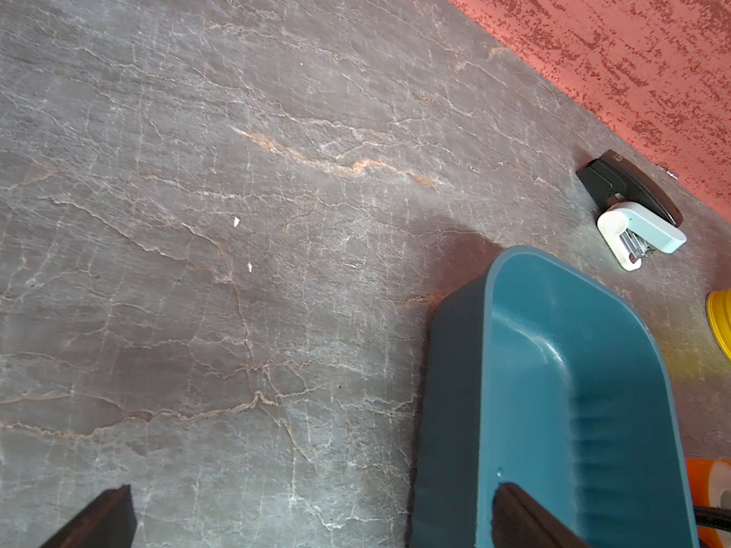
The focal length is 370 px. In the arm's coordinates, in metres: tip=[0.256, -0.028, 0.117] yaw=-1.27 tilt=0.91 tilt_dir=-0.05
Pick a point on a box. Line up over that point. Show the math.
Box: at (548, 401)
Where the gripper would land: (224, 475)
Error right in the picture: about 0.242 m
Error up in the picture: about 0.041 m
Picture right, in the arm's axes = (cos(yaw), sin(yaw)) = (cos(-1.27), sin(-1.27)) = (0.296, -0.955)
Picture up, in the arm's axes = (-sin(yaw), cos(yaw)) = (0.955, 0.296)
Move = error right * picture right + error up * picture up = 0.242 * (0.296, -0.955) + 0.041 * (0.955, 0.296) = (0.111, -0.219) m
New position = tip + move = (0.256, -0.028) + (0.111, -0.219) = (0.367, -0.247) m
Distance to move = sqrt(0.111^2 + (-0.219)^2) = 0.246 m
Already lined up (within 0.02 m)? 0.246 >= 0.02, so no
